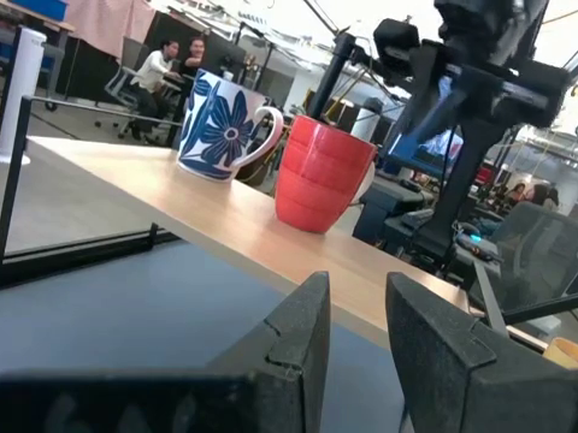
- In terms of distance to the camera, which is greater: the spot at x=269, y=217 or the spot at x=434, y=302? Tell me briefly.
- The spot at x=269, y=217, it's more distant.
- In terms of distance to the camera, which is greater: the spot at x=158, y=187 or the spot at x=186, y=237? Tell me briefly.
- The spot at x=158, y=187, it's more distant.
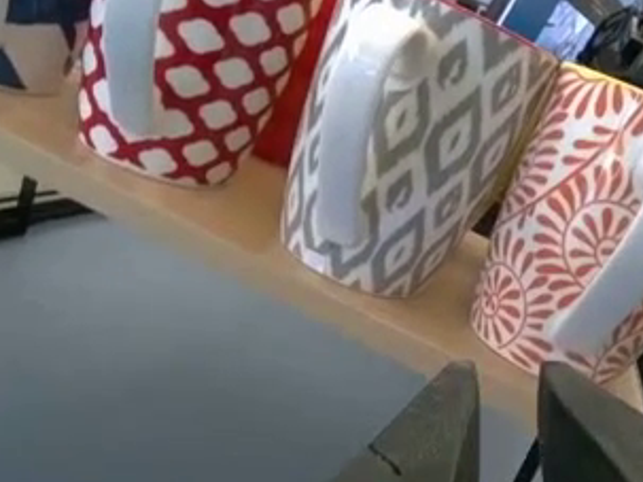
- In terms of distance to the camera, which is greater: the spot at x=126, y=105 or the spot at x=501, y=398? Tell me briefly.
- The spot at x=126, y=105, it's more distant.
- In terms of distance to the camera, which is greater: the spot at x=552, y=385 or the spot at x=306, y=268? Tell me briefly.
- The spot at x=306, y=268, it's more distant.
